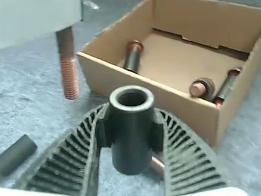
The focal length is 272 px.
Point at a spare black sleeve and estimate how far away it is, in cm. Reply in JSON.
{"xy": [14, 153], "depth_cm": 23.6}
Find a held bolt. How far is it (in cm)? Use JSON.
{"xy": [66, 57], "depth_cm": 16.0}
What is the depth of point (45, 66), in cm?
35.4
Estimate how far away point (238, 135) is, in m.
0.239
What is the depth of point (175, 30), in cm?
35.9
